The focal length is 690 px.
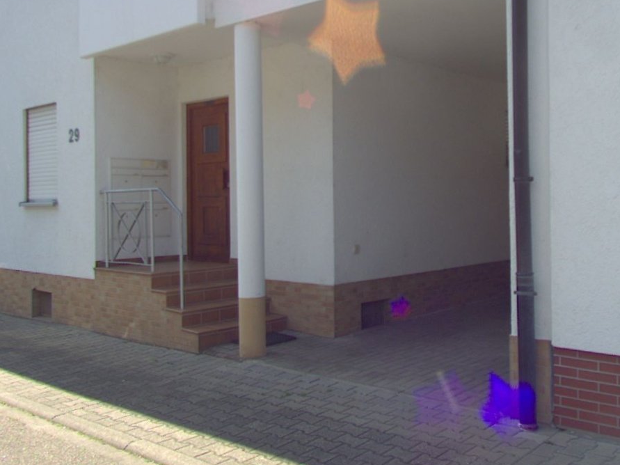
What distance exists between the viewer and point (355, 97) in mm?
7538

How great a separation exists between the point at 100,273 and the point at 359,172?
324cm

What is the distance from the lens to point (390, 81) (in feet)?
26.3

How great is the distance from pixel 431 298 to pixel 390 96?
250cm

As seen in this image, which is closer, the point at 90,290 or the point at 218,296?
the point at 218,296

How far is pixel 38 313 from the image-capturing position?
9672 millimetres

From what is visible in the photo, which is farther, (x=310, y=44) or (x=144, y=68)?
(x=144, y=68)

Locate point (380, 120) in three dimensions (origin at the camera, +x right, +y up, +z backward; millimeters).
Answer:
(809, 1245, -7844)

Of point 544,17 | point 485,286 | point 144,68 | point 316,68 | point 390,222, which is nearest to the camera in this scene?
point 544,17

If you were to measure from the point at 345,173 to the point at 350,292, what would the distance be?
1.24 m

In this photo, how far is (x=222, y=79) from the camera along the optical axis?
336 inches

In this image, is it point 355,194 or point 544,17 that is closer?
point 544,17

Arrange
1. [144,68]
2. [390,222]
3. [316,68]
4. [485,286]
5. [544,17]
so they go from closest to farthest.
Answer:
[544,17]
[316,68]
[390,222]
[144,68]
[485,286]

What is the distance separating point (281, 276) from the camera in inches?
307

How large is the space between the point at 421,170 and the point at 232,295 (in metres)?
2.70

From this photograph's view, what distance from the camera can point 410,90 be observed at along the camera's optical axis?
8.29 metres

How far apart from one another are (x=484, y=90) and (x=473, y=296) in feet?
9.17

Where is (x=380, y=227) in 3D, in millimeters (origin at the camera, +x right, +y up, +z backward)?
(805, 51, -7844)

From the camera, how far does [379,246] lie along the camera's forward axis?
7.85m

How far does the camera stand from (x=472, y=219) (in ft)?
30.6

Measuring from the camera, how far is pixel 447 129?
350 inches

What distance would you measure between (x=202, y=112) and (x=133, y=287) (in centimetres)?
253

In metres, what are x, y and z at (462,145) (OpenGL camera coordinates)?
(2.05, 1.14, -9.14)
